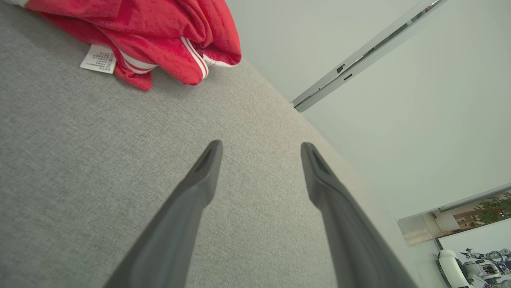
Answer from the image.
[INFO] the white care tag width (real) (centimetres): 3
[INFO] measured distance the white care tag at x=100, y=60 to the garment at x=176, y=34 (centimetres): 7
[INFO] depth of the garment (centimetres): 19
[INFO] depth to the white care tag (centimetres): 17
